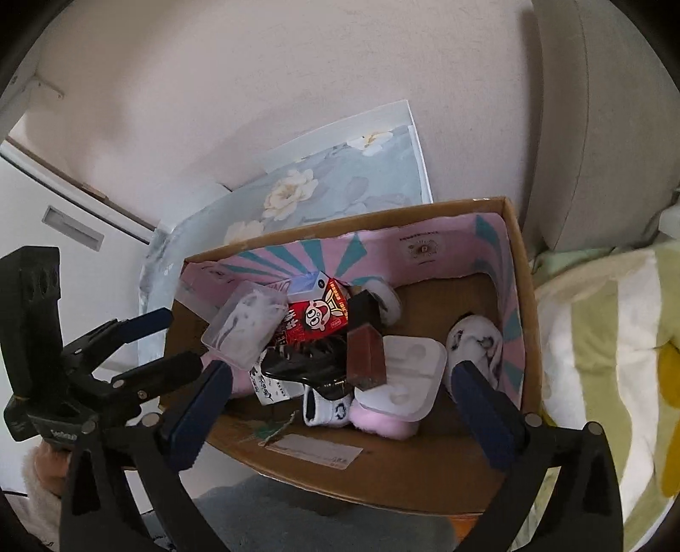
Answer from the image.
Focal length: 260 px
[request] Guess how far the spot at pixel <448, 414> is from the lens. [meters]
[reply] 0.18 m
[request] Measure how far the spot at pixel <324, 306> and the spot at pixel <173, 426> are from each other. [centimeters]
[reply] 18 cm
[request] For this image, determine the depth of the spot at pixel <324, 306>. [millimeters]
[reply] 233 mm
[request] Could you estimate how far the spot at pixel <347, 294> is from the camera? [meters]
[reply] 0.24 m
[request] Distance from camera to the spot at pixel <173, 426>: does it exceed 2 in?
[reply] yes
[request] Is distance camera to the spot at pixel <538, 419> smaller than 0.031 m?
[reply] no
